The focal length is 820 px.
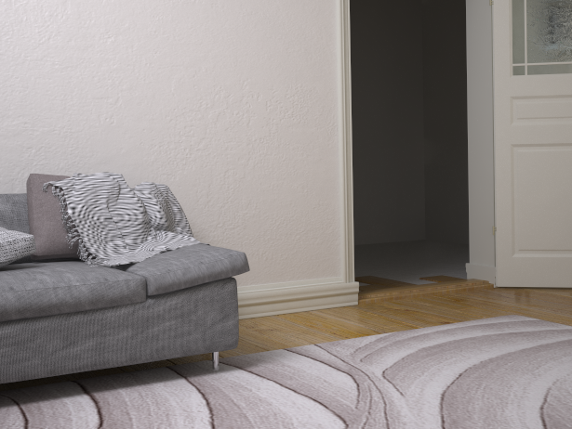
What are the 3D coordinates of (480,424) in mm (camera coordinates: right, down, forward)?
(614, 668, 2577)

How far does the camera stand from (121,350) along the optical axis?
3207 mm

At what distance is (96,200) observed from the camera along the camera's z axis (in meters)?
3.80

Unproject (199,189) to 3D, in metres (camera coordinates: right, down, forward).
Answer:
(-0.46, -0.13, 4.53)

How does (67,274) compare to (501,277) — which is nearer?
(67,274)

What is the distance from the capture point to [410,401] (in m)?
2.87

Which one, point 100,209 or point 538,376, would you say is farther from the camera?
point 100,209

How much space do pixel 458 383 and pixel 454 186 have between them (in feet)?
19.3

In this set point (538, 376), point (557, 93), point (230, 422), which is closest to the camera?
point (230, 422)

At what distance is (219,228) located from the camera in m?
4.59

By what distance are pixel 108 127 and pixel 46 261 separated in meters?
0.78

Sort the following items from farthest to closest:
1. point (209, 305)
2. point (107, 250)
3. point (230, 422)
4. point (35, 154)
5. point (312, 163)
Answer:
point (312, 163)
point (35, 154)
point (107, 250)
point (209, 305)
point (230, 422)

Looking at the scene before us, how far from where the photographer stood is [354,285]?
16.2 ft

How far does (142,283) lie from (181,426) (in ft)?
2.23

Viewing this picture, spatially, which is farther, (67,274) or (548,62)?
(548,62)

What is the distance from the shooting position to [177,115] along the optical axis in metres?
4.46

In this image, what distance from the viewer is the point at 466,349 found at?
3.63 meters

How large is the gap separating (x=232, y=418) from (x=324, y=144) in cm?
236

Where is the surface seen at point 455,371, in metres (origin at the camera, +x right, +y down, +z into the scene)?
(0.67, 0.63, 3.25)

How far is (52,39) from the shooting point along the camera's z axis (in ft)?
13.7

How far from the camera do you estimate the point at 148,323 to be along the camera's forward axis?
128 inches

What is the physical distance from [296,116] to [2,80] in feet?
5.08

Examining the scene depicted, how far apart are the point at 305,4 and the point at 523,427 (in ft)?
9.82
